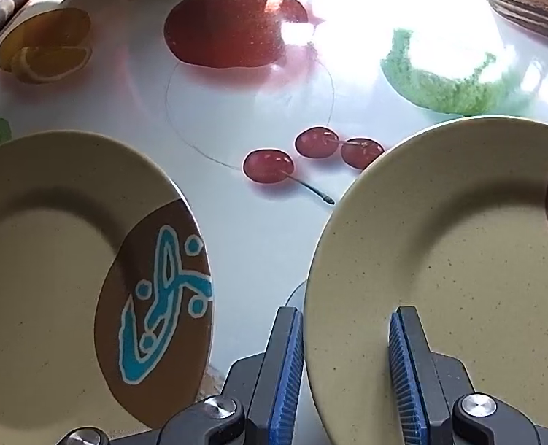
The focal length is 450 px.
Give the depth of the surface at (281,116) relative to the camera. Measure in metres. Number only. 0.20
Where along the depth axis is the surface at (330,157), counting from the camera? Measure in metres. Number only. 0.19
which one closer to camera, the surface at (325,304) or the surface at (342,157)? surface at (325,304)
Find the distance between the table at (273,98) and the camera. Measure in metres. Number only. 0.21
